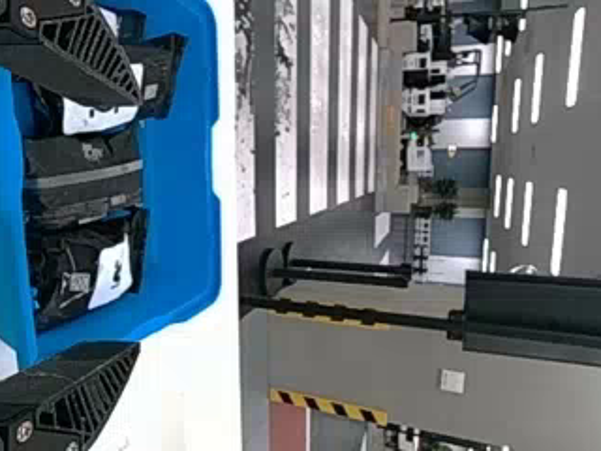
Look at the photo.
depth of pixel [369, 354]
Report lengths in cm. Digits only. 250.9
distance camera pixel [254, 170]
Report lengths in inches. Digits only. 95.1
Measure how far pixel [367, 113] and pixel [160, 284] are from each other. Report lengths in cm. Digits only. 554.5
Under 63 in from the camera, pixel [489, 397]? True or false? False
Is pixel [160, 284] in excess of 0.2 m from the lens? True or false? True
